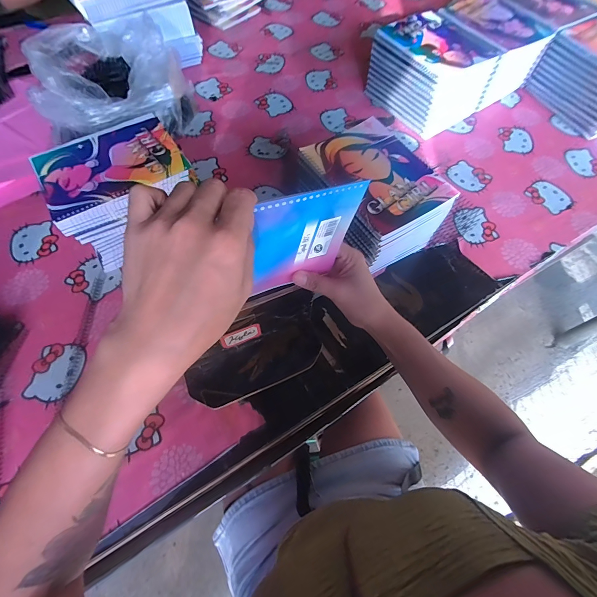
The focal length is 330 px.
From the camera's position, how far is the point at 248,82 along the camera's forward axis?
0.798 m

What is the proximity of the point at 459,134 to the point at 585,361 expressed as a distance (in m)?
1.405

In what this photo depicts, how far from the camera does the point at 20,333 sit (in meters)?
0.492

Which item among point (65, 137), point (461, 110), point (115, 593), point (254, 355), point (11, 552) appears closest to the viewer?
point (11, 552)

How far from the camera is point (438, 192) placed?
1.562 ft

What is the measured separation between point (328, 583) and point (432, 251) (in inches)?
19.75

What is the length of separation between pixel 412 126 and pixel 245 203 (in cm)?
66.0

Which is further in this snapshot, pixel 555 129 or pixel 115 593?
pixel 115 593

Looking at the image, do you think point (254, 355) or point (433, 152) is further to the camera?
point (433, 152)

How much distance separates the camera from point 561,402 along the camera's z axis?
140.4 centimetres

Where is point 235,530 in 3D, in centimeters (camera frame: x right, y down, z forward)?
(-10.2, 37.1, 52.9)

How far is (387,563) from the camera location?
227 mm

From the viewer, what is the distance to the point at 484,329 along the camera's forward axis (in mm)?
1502

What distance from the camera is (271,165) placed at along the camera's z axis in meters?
0.666

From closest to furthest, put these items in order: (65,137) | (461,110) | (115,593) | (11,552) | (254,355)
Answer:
(11,552) < (254,355) < (65,137) < (461,110) < (115,593)

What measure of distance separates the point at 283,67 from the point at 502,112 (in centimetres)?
54.0

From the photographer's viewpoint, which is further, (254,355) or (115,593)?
(115,593)

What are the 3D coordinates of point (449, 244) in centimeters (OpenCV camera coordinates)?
(26.5, -9.4, 58.1)

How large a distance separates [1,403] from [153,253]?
0.427m

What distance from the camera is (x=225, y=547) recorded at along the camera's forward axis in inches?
21.61

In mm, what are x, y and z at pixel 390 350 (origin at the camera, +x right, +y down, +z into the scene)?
(115, 65, 414)

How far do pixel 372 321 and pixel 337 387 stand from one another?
13.3 centimetres

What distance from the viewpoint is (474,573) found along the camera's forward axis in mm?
205
